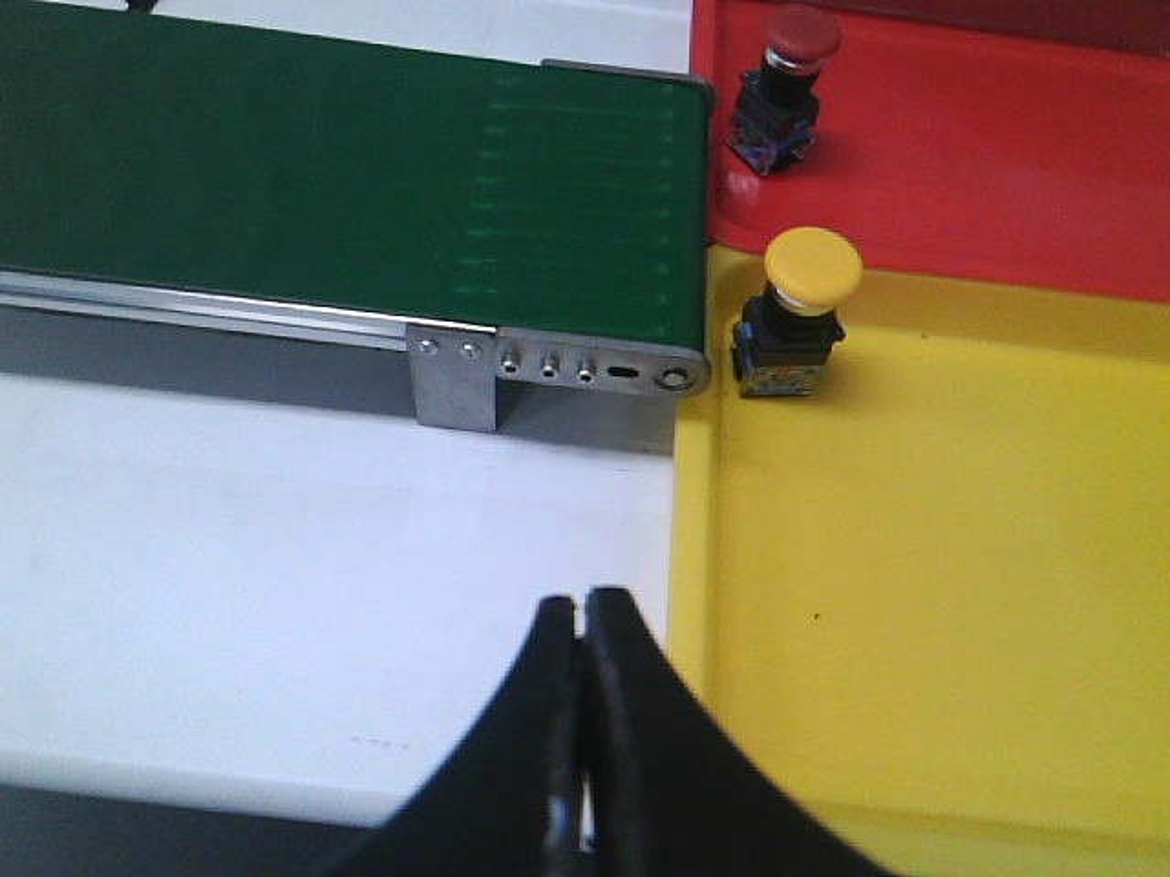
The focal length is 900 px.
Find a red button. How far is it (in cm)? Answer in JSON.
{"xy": [801, 31], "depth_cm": 42.4}
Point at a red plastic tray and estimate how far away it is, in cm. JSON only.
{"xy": [989, 156], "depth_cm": 49.7}
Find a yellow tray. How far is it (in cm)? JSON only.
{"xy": [920, 589], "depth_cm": 35.8}
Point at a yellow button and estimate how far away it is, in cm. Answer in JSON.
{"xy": [810, 264], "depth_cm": 34.5}
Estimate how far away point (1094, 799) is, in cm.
31.9
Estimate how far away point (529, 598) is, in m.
0.348
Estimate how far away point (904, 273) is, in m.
0.407
